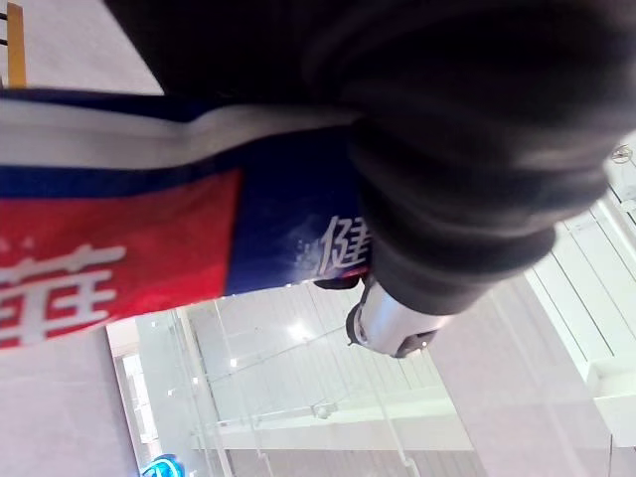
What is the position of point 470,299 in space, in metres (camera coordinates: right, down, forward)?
(0.039, 0.013, 0.081)

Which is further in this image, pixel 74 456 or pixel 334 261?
pixel 74 456

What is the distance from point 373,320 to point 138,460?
0.347 m

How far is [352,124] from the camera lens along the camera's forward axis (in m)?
0.065

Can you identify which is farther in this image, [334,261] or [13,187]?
[334,261]

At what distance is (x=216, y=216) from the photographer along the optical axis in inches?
2.66

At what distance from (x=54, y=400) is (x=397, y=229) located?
377 millimetres

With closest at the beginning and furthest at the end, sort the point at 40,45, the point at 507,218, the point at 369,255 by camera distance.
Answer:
the point at 507,218 → the point at 369,255 → the point at 40,45

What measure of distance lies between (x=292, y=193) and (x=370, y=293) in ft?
0.146

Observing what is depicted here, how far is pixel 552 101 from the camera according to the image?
0.158 feet

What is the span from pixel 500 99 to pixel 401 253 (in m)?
0.035

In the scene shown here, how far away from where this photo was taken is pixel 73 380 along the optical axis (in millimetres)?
297

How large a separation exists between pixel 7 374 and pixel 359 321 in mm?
348

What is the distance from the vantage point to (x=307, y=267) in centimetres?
9.2

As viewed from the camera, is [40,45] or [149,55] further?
[40,45]

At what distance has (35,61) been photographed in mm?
396

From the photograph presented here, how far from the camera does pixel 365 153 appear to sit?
0.062m

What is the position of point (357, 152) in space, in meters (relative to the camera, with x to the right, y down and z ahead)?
(0.007, -0.021, 0.063)

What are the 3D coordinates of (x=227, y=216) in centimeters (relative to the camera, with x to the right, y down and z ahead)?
(-2.3, -0.8, 7.0)

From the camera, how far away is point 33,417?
0.267m

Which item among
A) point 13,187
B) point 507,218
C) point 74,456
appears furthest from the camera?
point 74,456

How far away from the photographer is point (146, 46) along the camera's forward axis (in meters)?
0.067

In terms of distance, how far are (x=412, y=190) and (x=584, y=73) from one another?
3.1 cm
